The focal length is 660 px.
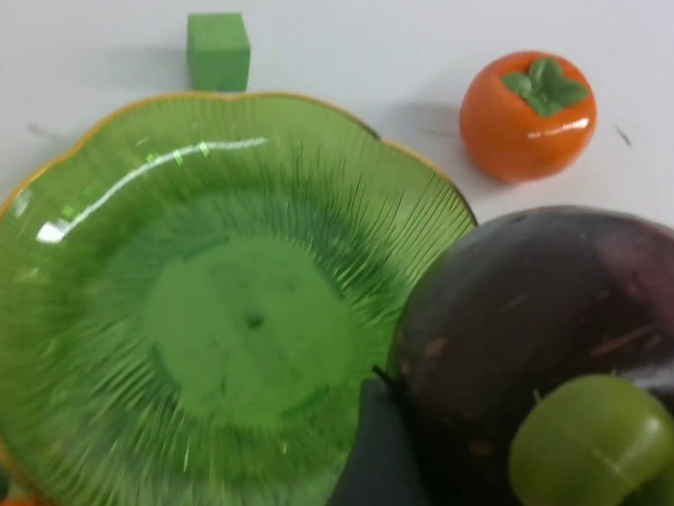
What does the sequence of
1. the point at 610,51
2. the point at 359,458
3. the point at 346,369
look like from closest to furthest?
the point at 359,458
the point at 346,369
the point at 610,51

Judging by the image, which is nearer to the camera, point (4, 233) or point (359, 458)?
point (359, 458)

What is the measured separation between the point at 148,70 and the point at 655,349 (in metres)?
0.396

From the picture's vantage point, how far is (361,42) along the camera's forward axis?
0.474 meters

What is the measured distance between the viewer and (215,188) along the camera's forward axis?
35.6 centimetres

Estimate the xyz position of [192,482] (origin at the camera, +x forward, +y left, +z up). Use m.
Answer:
(0.271, 0.060, -0.095)

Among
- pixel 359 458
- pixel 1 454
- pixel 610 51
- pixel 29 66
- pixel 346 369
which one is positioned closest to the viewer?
pixel 359 458

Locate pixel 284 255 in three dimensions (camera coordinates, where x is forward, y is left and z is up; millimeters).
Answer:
(350, 28, -1)

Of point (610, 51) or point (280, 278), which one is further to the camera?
point (610, 51)

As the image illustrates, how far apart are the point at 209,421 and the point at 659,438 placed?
9.33 inches

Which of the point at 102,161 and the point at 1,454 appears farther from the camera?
the point at 102,161

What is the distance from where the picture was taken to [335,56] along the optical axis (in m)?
0.460

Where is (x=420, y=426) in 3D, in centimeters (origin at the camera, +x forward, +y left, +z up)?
(10.3, -1.3, -2.7)

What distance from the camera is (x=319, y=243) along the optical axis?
1.167 feet

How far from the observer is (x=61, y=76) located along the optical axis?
1.346 ft

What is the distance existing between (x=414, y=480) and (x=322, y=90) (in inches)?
15.00

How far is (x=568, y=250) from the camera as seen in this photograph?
0.348 feet

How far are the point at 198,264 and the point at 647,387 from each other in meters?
0.272

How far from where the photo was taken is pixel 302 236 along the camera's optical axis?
1.172 ft

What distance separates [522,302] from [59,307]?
0.833ft

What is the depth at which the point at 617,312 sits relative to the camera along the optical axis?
9.6cm

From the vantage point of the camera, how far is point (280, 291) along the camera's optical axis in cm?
33.8

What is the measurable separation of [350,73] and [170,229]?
0.601 ft
